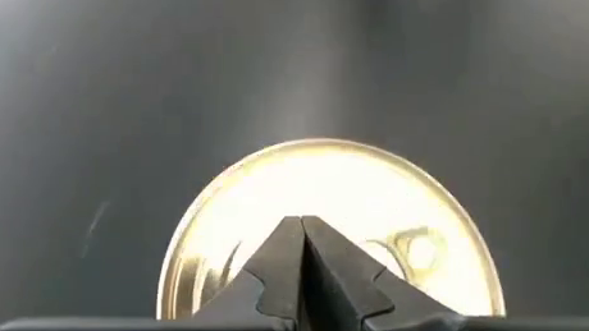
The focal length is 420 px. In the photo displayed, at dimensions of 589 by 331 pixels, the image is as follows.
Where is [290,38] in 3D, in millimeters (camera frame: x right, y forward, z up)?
(-2, 185, 56)

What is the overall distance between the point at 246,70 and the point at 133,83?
48 mm

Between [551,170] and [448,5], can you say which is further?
[448,5]

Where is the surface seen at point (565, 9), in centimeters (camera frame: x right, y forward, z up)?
(13.0, 20.7, 7.5)

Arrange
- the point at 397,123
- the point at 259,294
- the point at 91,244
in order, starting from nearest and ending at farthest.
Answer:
the point at 259,294 < the point at 91,244 < the point at 397,123

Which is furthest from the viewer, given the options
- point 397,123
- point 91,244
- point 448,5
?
point 448,5

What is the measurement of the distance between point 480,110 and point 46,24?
193 millimetres

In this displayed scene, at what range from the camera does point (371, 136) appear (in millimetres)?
173

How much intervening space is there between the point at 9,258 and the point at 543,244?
20.0cm

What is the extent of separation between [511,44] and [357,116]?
84 mm

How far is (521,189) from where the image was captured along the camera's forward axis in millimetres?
172

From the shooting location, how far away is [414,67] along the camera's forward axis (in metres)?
0.187

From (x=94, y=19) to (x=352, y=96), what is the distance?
0.390ft

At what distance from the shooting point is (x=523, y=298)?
0.518 feet

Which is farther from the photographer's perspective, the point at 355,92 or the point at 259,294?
the point at 355,92

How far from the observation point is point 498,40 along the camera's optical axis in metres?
0.196

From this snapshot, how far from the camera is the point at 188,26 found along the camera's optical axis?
7.14 inches

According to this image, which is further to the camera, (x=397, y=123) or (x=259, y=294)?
(x=397, y=123)

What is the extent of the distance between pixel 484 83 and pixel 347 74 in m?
0.061

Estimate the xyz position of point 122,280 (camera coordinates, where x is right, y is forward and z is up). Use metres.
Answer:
(-0.062, 0.144, -0.041)

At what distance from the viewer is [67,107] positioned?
0.533 ft

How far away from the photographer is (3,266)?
0.460 feet

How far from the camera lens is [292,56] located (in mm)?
182
